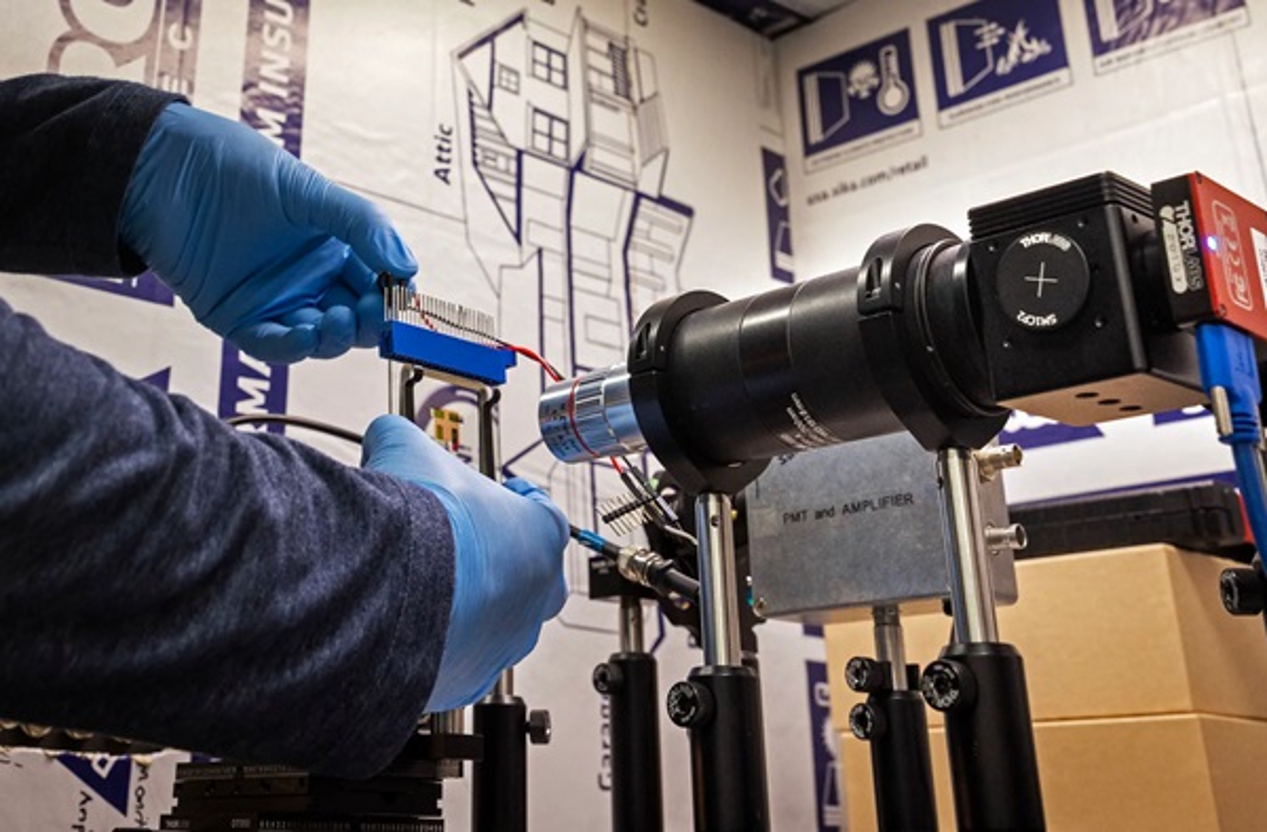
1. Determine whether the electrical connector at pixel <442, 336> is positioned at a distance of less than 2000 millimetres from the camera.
Yes
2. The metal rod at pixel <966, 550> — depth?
Depth: 670 millimetres.
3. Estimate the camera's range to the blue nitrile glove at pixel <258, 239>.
Its depth is about 824 millimetres.
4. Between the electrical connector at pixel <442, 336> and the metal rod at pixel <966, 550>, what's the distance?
Roughly 232 millimetres.
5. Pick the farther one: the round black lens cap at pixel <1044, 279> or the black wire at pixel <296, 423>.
The black wire, by depth.
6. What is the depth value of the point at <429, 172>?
1323 millimetres, roughly.
